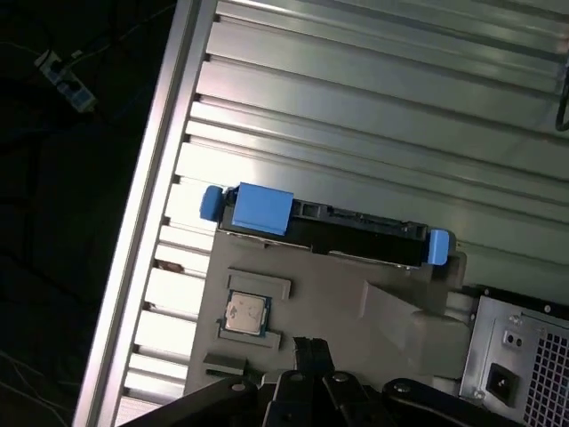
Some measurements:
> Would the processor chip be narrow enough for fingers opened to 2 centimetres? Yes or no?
No
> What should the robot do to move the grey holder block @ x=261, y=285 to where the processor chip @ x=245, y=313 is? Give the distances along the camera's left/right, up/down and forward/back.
Left: 1.4 centimetres, down: 2.4 centimetres, back: 0.3 centimetres
